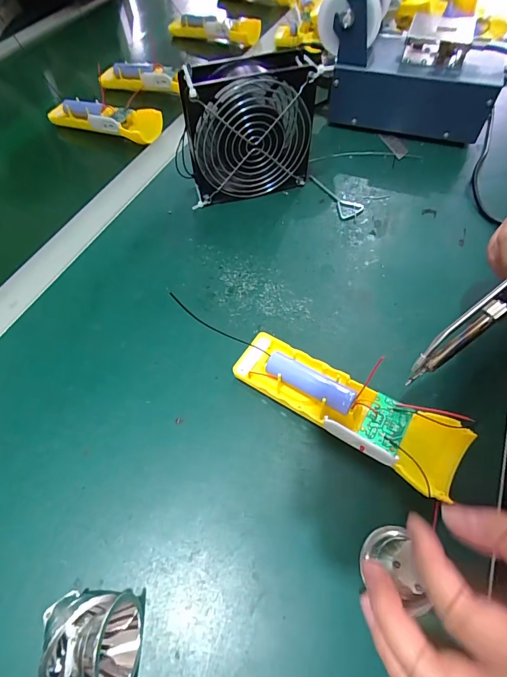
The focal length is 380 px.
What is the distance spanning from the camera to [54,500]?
0.845ft

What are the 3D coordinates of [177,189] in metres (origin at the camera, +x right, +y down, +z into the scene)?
(-0.086, -0.170, 0.419)

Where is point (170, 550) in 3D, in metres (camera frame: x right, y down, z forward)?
(-0.053, 0.134, 0.243)

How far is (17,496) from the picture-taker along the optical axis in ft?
0.84

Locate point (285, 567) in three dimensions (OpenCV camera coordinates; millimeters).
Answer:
(20, 140, 237)

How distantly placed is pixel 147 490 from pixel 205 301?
0.16m

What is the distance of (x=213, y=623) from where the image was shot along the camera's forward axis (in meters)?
0.22

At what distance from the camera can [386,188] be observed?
1.348ft

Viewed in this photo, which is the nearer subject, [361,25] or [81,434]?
[81,434]

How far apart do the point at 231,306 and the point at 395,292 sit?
0.15m

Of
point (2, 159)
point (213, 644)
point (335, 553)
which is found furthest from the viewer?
point (2, 159)

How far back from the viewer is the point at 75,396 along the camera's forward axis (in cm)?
29.7

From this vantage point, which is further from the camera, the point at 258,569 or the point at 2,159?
the point at 2,159

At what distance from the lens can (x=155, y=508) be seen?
0.835 ft

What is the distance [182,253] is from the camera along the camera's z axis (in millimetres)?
373

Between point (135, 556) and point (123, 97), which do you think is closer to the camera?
point (135, 556)

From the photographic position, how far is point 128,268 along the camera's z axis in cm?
35.6

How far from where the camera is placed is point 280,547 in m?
0.24

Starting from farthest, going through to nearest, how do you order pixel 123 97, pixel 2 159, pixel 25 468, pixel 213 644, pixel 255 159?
pixel 2 159 → pixel 123 97 → pixel 255 159 → pixel 25 468 → pixel 213 644

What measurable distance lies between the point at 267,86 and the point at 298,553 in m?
0.36

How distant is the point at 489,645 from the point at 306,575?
0.328 ft

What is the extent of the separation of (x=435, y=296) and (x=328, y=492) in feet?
0.64

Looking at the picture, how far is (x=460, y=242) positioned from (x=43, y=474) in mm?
411
